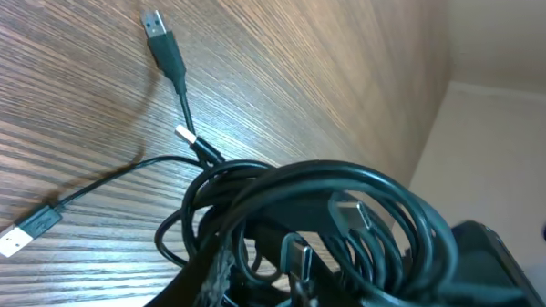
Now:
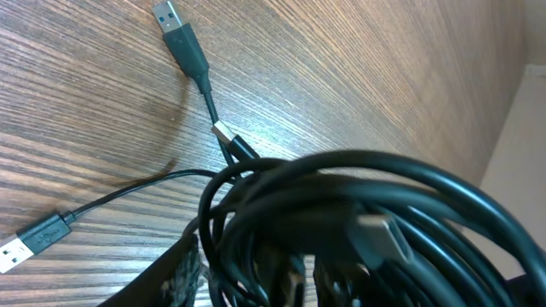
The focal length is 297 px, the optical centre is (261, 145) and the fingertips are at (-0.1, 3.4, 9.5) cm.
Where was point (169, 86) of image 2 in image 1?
[150, 86]
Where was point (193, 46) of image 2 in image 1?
[174, 51]
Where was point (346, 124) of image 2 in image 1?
[298, 125]
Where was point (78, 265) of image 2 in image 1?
[59, 243]
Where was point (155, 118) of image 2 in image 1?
[136, 114]
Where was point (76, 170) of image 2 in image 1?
[64, 157]
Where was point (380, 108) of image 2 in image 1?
[328, 113]
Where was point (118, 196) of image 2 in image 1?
[99, 181]
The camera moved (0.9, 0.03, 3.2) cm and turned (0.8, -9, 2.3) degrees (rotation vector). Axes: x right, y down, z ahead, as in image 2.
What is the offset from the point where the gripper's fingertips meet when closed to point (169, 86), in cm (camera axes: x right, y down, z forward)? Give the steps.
Match in image 1: (150, 86)
Lens distortion: small
Without the rotation = (150, 86) rotated by (-0.8, 9, -2.3) degrees = (199, 96)
Parallax in x = 199 - 169 = 30 px
Pixels from centre = 199 - 261 = -62 px
Depth = (focal length * move right - pixels from centre * move ahead) / parallax = (297 * 0.9 - (-62) * 3.2) / 30 = (267.3 - (-198.4)) / 30 = 465.7 / 30 = 15.5 cm
Right of the camera = (x - centre x) * depth / focal length = (169 - 261) * 15.5 / 297 = -4.8 cm
Down from the camera = (y - centre y) * depth / focal length = (86 - 145) * 15.5 / 297 = -3.1 cm
Offset = (right, down, depth) - fingertips = (-4.8, -3.1, 15.5) - (-0.1, 3.4, 9.5) = (-4.7, -6.5, 6.0) cm
Would closing now pinch that exact spot? no
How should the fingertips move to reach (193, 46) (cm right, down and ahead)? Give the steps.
Match in image 1: (174, 51)
Lens distortion: small
Without the rotation = (174, 51) rotated by (-0.8, 9, -2.3) degrees = (220, 61)
Parallax in x = 220 - 193 = 27 px
Pixels from centre = 220 - 261 = -41 px
Depth = (focal length * move right - pixels from centre * move ahead) / parallax = (297 * 0.9 - (-41) * 3.2) / 27 = (267.3 - (-131.2)) / 27 = 398.5 / 27 = 14.8 cm
Right of the camera = (x - centre x) * depth / focal length = (193 - 261) * 14.8 / 297 = -3.4 cm
Down from the camera = (y - centre y) * depth / focal length = (46 - 145) * 14.8 / 297 = -4.9 cm
Offset = (right, down, depth) - fingertips = (-3.4, -4.9, 14.8) - (-0.1, 3.4, 9.5) = (-3.3, -8.3, 5.3) cm
Would closing now pinch that exact spot? no
